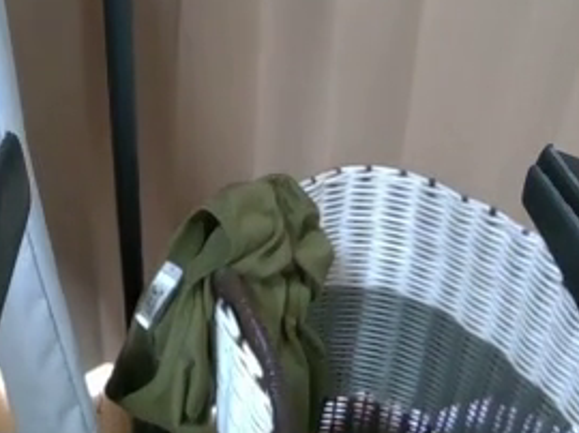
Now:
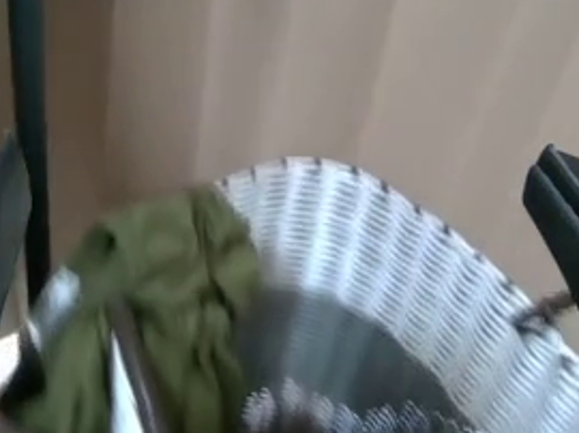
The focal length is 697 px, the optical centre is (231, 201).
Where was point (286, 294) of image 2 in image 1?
[350, 293]
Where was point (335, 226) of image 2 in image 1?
[391, 227]
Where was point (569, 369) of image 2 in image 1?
out of view
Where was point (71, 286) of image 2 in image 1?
[173, 272]
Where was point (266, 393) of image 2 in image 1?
[341, 394]
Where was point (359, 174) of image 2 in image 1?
[408, 176]
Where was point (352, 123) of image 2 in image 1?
[395, 139]
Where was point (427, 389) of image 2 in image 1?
[493, 368]
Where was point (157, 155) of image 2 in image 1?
[224, 177]
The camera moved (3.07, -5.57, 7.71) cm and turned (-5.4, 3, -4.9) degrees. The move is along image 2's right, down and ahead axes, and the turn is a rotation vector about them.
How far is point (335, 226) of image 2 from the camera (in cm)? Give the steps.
Match in image 1: (391, 227)
Lens distortion: small
Corrected for the turn = (391, 227) rotated by (5.4, -3, 4.9) degrees = (353, 173)
Disparity in y = 173 - 226 = -53 px
Pixels from centre = 173 - 201 = -28 px
Depth = (focal length * move down - pixels from centre * move ahead) / disparity = (697 * (-5.57) - (-28) * 7.71) / (-53) = (-3882.29 - (-215.88)) / (-53) = -3666.41 / (-53) = 69.2 cm
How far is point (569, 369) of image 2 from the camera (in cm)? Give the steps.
Match in image 1: out of view, so can't triangulate
Estimated depth: about 49.3 cm
